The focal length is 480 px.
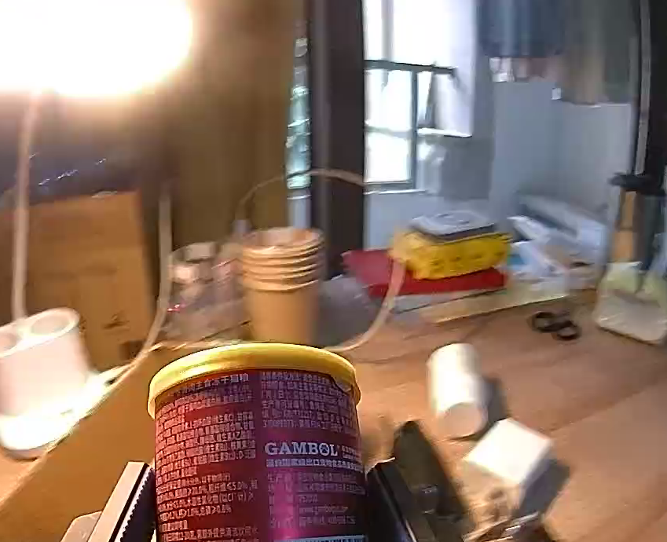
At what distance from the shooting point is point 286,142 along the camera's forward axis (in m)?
0.529

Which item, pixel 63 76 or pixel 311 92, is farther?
pixel 311 92

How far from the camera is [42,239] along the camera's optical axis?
1.151ft

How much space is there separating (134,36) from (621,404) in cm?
47.4

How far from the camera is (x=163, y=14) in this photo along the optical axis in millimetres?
236

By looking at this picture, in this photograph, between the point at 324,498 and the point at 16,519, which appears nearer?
the point at 324,498

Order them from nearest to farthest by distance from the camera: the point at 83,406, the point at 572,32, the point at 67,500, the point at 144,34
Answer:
the point at 67,500, the point at 144,34, the point at 83,406, the point at 572,32

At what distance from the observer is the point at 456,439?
0.346m

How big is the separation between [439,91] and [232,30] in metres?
2.170

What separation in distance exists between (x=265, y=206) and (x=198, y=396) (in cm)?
47.6

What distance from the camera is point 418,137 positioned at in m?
2.463

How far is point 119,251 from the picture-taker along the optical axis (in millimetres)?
386

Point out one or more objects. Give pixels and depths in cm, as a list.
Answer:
- white block (511,466): 28.2 cm
- yellow lid (252,360): 10.1 cm
- white cylinder (457,389): 34.5 cm

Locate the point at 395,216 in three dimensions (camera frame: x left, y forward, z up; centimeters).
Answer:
(-30.4, 234.8, 26.8)

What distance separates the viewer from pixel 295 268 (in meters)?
0.403

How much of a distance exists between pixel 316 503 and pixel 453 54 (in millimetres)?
2555

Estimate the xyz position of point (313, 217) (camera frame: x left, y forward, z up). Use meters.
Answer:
(0.028, 0.726, 0.081)

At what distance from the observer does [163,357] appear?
0.324 metres
